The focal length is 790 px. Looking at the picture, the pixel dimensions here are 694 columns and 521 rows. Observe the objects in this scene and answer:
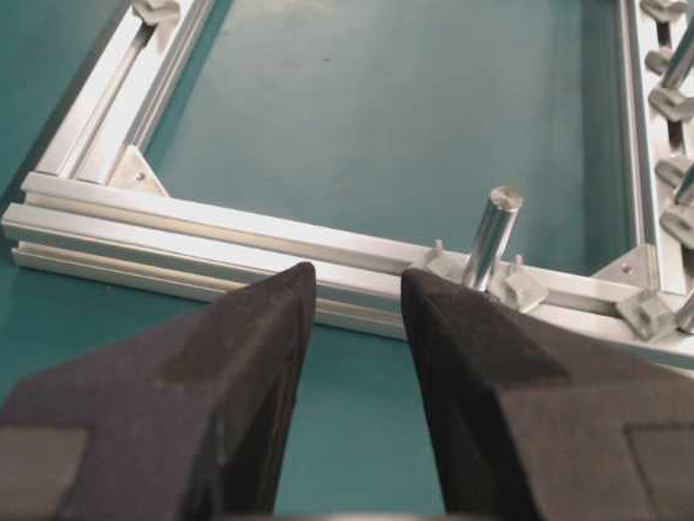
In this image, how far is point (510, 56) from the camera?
462 mm

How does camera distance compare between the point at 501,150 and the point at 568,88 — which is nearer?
the point at 501,150

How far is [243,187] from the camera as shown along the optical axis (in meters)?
0.38

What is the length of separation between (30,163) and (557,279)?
0.827ft

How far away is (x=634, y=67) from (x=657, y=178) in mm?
91

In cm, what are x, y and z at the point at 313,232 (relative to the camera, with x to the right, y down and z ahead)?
(-1.4, -1.2, 33.8)

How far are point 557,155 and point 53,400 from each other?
373 millimetres

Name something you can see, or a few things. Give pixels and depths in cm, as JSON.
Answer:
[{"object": "upright post", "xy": [491, 235], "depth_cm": 30.2}]

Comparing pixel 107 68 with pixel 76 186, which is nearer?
pixel 76 186

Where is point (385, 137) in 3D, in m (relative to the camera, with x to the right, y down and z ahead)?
(0.020, -0.064, 0.412)

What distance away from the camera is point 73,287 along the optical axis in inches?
13.34

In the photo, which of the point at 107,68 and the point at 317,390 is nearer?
the point at 317,390

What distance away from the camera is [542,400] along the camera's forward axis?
0.08 metres

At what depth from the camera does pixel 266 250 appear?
341 mm

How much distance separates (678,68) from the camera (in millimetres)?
397

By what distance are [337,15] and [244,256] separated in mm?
206

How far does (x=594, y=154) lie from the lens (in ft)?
1.38

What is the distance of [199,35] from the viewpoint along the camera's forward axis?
44.6 cm
